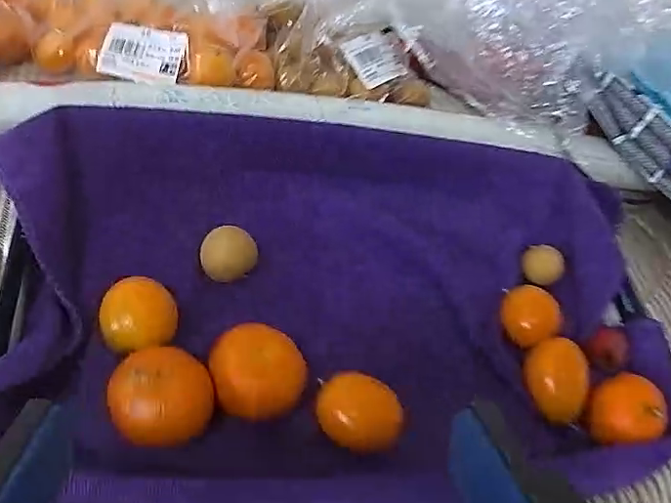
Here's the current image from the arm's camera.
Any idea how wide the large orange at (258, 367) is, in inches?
Close to 1.5 in.
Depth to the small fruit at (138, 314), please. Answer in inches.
Its depth is about 9.5 in.
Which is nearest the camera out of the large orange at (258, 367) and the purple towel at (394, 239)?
The large orange is closer.
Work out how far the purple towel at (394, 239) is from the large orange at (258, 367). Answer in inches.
Close to 5.0 in.
